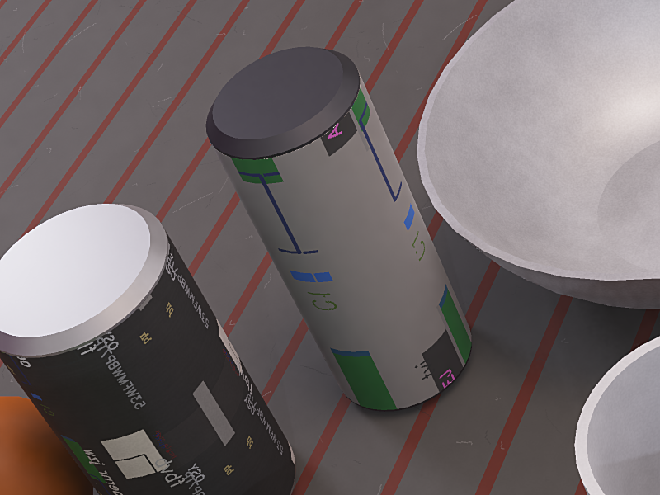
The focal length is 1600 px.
Could you tell me how far apart the can at 341,225 and point 252,477 really are?

around 9.5 centimeters

Let me check the distance from point 57,323 to point 539,53.

around 24.6 centimeters

what is distance between point 460,103 and point 271,399

around 13.5 centimeters

Checking: how far is point 57,323 from my camera right now?

around 48.7 centimeters

In this image, which is closer: the can at 341,225 or point 271,399?

the can at 341,225

